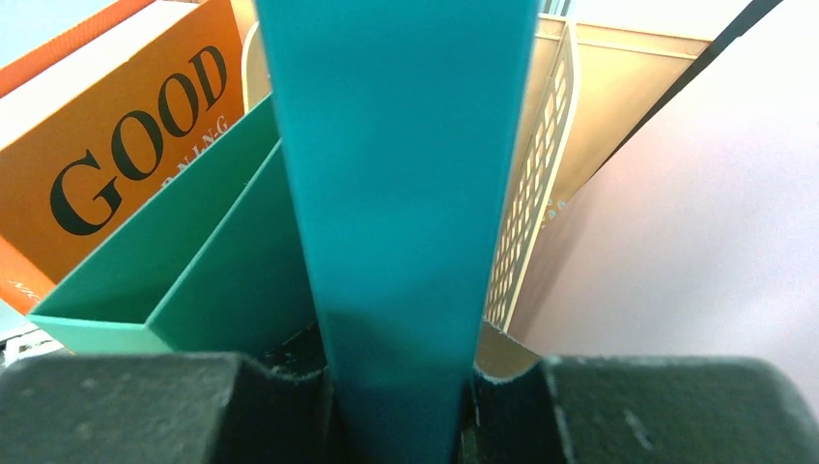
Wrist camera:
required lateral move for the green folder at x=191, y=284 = Left.
